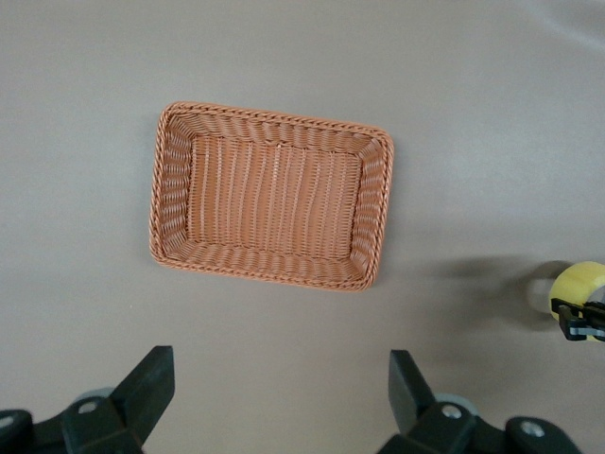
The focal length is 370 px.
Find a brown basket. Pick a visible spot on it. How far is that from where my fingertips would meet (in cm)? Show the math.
Where the fingertips would meet: pixel (282, 369), depth ≈ 16.4 cm
Brown basket: pixel (267, 196), depth ≈ 59.2 cm
Forward = object depth − fingertip depth = 59.2 − 16.4 = 42.8 cm
Right of the fingertips ≈ -5.0 cm
Down from the fingertips ≈ -11.8 cm
Total distance = √(forward² + right² + down²) = √(42.8² + (-5.0)² + (-11.8)²) = 44.7 cm
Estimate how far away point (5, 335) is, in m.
0.62
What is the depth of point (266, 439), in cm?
64.4
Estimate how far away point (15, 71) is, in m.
0.58
